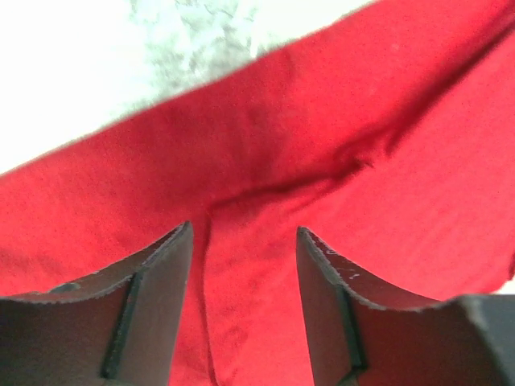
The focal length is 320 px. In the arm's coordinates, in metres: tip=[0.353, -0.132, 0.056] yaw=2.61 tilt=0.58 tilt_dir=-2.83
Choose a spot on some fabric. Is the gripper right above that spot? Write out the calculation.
Fabric: pixel (367, 134)
Going straight down, the gripper lands at: (218, 196)
Error right in the image ~ 0.100 m
Error up in the image ~ 0.027 m
Image right, in the arm's axes = (cos(yaw), sin(yaw)) = (cos(2.61), sin(2.61)) = (-0.862, 0.507)
Image up, in the arm's axes = (-sin(yaw), cos(yaw)) = (-0.507, -0.862)
Move = error right * image right + error up * image up = 0.100 * (-0.862, 0.507) + 0.027 * (-0.507, -0.862) = (-0.100, 0.027) m
Goal = tip + move = (0.353, -0.132) + (-0.100, 0.027) = (0.253, -0.105) m
Distance to move = sqrt((-0.100)**2 + 0.027**2) = 0.104 m
Lined up (within 0.02 m)? 0.104 >= 0.02, so no
